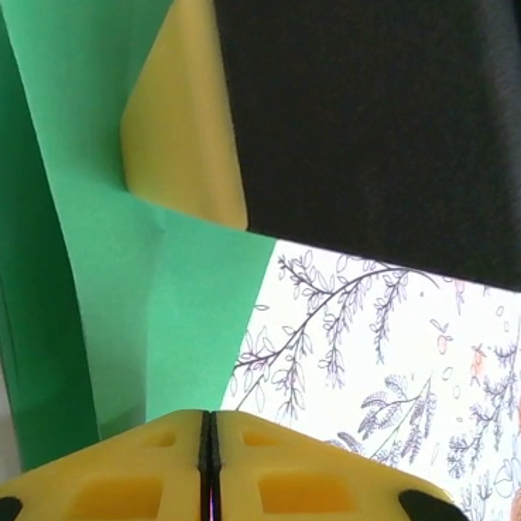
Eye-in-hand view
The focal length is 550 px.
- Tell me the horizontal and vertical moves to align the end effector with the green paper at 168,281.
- Left 0.9cm and up 0.9cm.
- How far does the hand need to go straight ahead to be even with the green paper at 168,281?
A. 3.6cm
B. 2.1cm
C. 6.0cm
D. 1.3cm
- A
